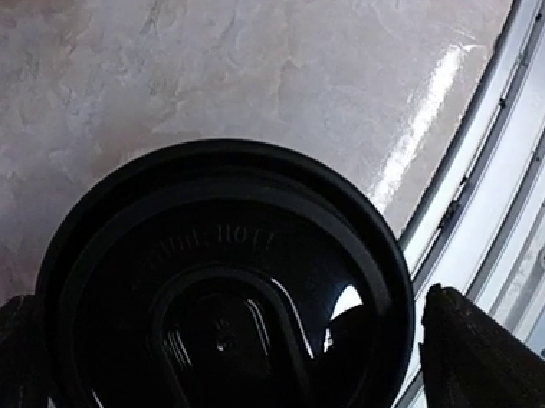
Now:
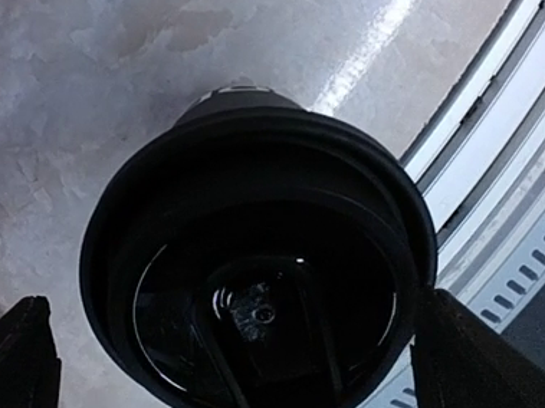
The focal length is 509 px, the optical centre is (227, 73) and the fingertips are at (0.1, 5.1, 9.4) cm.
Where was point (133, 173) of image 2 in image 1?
[95, 199]
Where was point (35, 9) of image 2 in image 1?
[17, 129]
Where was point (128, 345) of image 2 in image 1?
[76, 373]
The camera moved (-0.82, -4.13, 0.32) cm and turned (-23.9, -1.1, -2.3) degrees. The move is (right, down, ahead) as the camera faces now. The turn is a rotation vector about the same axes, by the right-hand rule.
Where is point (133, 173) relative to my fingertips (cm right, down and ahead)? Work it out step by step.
Same point in image 1: (95, 199)
Lens distortion: small
Corrected for the turn = (95, 199) rotated by (23.9, 1.1, 2.3) degrees = (106, -22)
Disparity in y = -22 - 173 = -195 px
Pixels from centre = -22 - 73 = -95 px
Depth = (focal length × move down - pixels from centre × move ahead) / disparity = (509 × (-4.13) - (-95) × 0.32) / (-195) = (-2102.17 - (-30.4)) / (-195) = -2071.77 / (-195) = 10.6 cm
Right of the camera = (x - centre x) × depth / focal length = (133 - 227) × 10.6 / 509 = -2.0 cm
Down from the camera = (y - centre y) × depth / focal length = (173 - 73) × 10.6 / 509 = 2.1 cm
From the fingertips = (right, down, depth) - fingertips = (-2.0, 2.1, 10.6) - (0.1, 5.1, 9.4) = (-2.1, -3.0, 1.2) cm
Between the fingers? no
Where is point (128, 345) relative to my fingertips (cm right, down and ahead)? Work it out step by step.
Same point in image 1: (76, 373)
Lens distortion: large, but it mostly cancels out here
Corrected for the turn = (76, 373) rotated by (23.9, 1.1, 2.3) degrees = (99, 126)
Disparity in y = 126 - 345 = -219 px
Pixels from centre = 126 - 73 = 53 px
Depth = (focal length × move down - pixels from centre × move ahead) / disparity = (509 × (-4.13) - 53 × 0.32) / (-219) = (-2102.17 - 16.96) / (-219) = -2119.13 / (-219) = 9.7 cm
Right of the camera ≈ -2.1 cm
Down from the camera ≈ 5.8 cm
From the fingertips = (right, down, depth) - fingertips = (-2.1, 5.8, 9.7) - (0.1, 5.1, 9.4) = (-2.2, 0.7, 0.3) cm
Between the fingers? maybe
